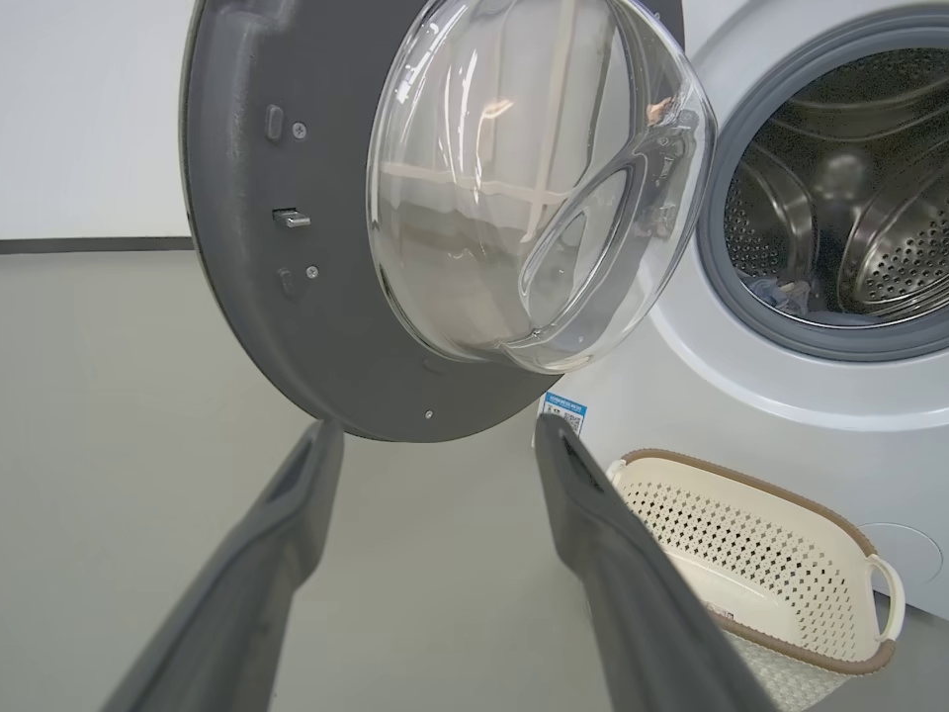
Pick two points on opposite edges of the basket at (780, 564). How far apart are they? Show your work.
Actual span ≈ 25.1 cm
Opposite edges: (704, 461), (862, 675)
Apparent span = √((862 - 704)² + (675 - 461)²) = 266 px
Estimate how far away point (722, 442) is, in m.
0.60
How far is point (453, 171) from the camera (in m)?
0.27
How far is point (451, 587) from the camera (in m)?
0.56
